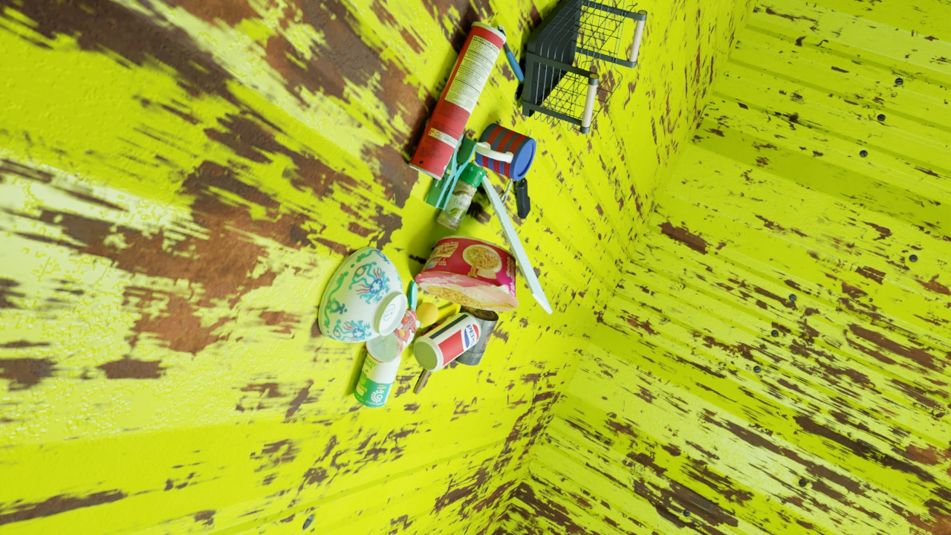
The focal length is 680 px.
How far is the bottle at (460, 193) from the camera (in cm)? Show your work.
Opposite edges: (477, 166), (445, 227)
Actual size across the line of sight: about 11.2 cm
Apparent size = sqrt((477 - 445)^2 + (227 - 166)^2) = 69 px
Depth = focal length * actual size / apparent size = 680 * 11.2 / 69 = 110.4 cm
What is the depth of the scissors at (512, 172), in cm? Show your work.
Opposite edges: (527, 136), (520, 218)
Actual size across the line of sight: about 15.8 cm
Apparent size = sqrt((527 - 520)^2 + (218 - 136)^2) = 82 px
Depth = focal length * actual size / apparent size = 680 * 15.8 / 82 = 131.0 cm
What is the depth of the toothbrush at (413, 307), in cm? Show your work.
Opposite edges: (415, 281), (416, 326)
Actual size across the line of sight: about 7.6 cm
Apparent size = sqrt((416 - 415)^2 + (326 - 281)^2) = 45 px
Depth = focal length * actual size / apparent size = 680 * 7.6 / 45 = 114.8 cm
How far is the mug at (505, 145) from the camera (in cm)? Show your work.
Opposite edges: (478, 140), (532, 162)
Actual size across the line of sight: about 9.6 cm
Apparent size = sqrt((532 - 478)^2 + (162 - 140)^2) = 58 px
Depth = focal length * actual size / apparent size = 680 * 9.6 / 58 = 112.6 cm
